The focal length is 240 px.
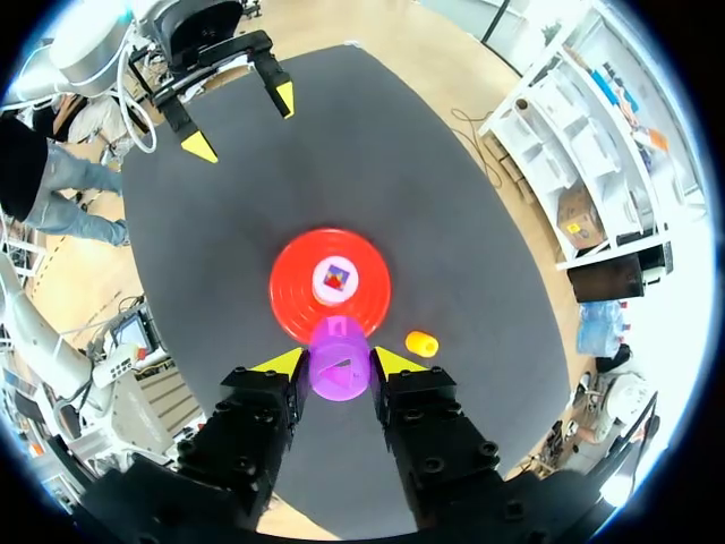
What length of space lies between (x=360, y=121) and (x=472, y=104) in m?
1.61

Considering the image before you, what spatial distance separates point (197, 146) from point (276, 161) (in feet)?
0.71

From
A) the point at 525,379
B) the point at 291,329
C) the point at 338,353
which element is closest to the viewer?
the point at 338,353

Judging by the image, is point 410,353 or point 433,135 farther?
point 433,135

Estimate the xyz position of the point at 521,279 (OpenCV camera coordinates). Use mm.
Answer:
(342, 29, 384)

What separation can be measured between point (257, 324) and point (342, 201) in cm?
23.0

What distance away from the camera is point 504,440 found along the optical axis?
0.33 m

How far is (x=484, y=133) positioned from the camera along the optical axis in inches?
48.37

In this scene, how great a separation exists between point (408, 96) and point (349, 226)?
340 millimetres

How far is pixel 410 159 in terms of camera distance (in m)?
0.39

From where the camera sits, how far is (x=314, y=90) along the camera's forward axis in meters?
0.40

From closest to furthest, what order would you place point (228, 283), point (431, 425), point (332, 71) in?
point (431, 425)
point (228, 283)
point (332, 71)

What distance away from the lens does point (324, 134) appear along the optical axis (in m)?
0.39

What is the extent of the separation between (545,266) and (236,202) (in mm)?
1700

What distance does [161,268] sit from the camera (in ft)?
1.05

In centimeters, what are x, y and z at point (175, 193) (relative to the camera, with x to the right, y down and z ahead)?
(-32.0, -13.2, 34.3)

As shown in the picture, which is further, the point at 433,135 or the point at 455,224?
the point at 433,135

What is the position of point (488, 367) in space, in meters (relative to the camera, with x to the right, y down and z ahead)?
(0.256, 0.188, 0.354)

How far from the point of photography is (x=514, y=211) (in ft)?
4.00

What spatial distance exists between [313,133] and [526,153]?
4.766 feet

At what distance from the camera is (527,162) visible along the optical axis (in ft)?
3.63

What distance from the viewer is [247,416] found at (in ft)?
0.21

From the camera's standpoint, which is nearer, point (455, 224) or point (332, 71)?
point (455, 224)
